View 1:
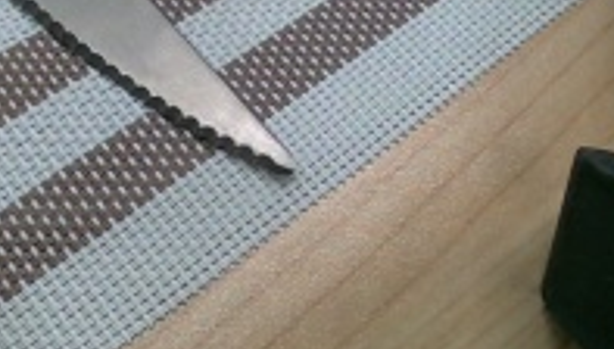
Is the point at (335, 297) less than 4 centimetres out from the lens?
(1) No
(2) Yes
1
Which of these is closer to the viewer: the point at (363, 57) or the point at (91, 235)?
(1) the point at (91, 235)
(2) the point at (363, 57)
1
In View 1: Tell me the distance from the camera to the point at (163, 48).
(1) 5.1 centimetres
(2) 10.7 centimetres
2
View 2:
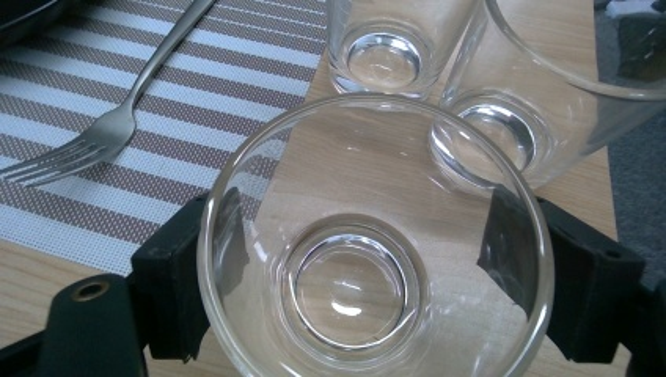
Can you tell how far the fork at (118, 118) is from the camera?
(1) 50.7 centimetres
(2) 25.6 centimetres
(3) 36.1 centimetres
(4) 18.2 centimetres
4
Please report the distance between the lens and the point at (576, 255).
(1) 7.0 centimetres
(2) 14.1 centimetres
1
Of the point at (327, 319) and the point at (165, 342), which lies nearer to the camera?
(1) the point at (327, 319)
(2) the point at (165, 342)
2
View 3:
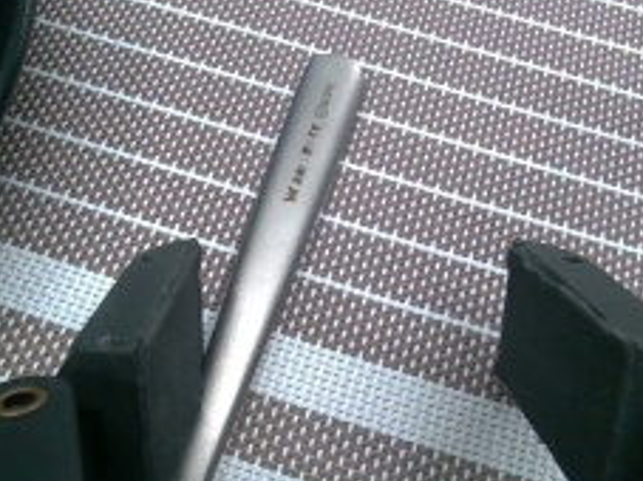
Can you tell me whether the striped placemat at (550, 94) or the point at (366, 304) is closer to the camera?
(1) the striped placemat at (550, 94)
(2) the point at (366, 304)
2
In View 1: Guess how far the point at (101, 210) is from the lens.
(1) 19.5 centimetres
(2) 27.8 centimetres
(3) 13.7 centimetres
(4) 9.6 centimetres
4
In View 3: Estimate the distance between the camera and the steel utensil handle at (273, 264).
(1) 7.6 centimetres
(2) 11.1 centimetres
2
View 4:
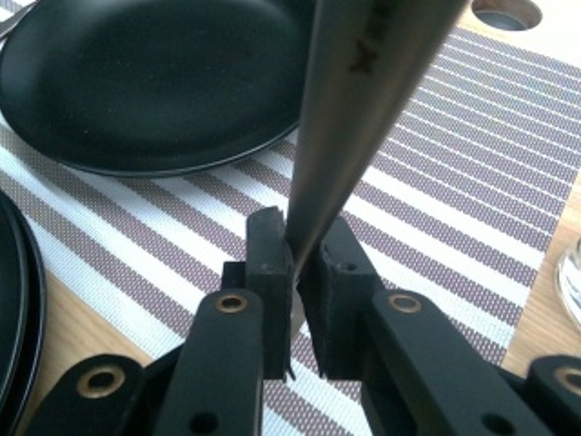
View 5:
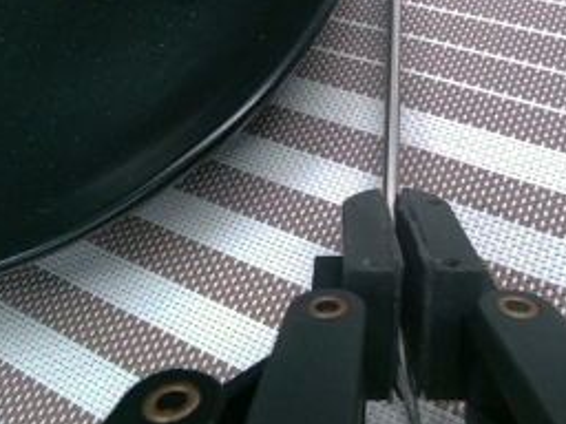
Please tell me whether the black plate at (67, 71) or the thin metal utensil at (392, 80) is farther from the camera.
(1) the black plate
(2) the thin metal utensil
1
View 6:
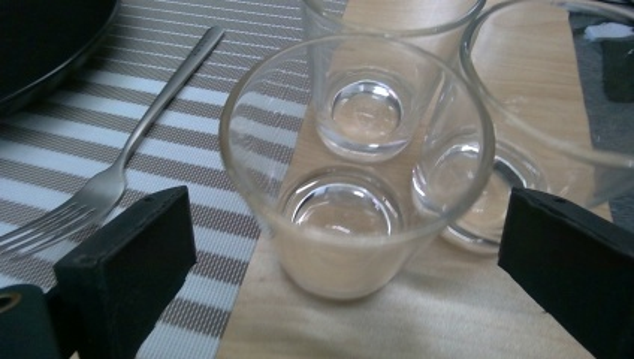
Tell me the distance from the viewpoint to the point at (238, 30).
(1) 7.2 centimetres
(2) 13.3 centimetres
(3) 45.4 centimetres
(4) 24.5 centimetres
4
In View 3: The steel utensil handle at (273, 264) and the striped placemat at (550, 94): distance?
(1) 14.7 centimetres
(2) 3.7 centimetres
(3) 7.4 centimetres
3
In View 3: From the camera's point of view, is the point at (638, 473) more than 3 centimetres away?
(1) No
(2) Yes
2
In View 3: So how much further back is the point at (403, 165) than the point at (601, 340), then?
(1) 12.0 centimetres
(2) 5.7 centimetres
2
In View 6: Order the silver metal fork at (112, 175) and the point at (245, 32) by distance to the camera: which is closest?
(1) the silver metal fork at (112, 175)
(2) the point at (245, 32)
1
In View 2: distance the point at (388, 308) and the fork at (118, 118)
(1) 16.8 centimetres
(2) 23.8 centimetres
1
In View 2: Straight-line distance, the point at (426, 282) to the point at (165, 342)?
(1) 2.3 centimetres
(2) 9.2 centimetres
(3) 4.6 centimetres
2
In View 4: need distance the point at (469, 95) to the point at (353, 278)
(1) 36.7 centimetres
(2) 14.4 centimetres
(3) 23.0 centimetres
3
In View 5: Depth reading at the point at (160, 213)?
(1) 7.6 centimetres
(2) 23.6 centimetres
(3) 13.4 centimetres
3
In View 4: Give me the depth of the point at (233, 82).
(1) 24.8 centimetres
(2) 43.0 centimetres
1
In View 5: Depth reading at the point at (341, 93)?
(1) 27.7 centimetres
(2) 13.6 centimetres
2
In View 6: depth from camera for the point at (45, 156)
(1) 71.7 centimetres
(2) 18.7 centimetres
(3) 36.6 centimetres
2
